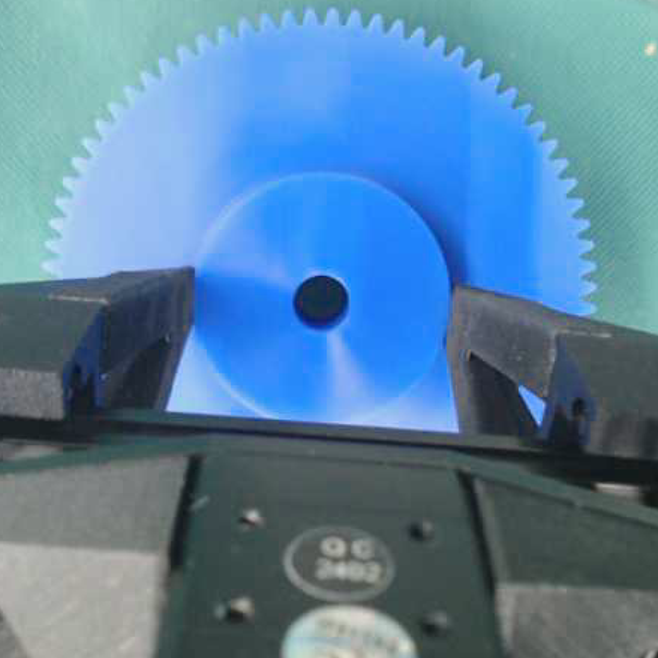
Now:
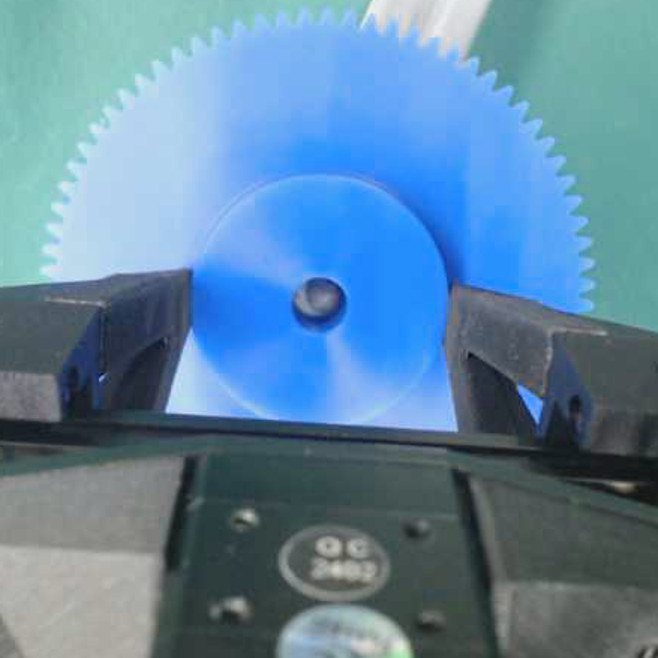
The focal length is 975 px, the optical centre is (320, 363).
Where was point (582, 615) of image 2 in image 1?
moved
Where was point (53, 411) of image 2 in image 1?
moved
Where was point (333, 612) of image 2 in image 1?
moved
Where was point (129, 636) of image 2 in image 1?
moved
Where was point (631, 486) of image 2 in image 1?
moved
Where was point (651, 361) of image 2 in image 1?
on the gripper
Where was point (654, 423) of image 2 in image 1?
moved
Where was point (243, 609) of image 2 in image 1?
on the gripper
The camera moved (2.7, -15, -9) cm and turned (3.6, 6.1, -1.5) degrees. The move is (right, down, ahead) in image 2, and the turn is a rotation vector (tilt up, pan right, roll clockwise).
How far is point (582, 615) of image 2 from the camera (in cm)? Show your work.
Same point in image 1: it moved, so can't triangulate
Estimated depth ≈ 8.7 cm
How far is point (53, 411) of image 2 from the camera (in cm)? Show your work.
Same point in image 1: it moved, so can't triangulate
Estimated depth ≈ 11.9 cm
